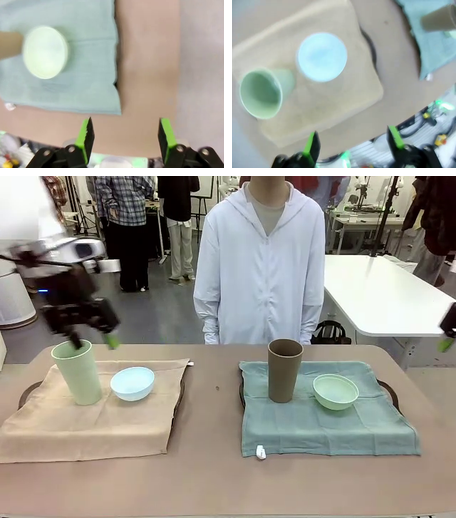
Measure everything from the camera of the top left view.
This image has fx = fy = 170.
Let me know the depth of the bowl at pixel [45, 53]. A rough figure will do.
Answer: 36 cm
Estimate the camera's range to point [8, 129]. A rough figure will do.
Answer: 54 cm
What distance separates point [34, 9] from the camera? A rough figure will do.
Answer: 37 cm
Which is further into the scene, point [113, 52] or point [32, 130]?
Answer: point [32, 130]
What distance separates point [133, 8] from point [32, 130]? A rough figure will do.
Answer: 47 cm
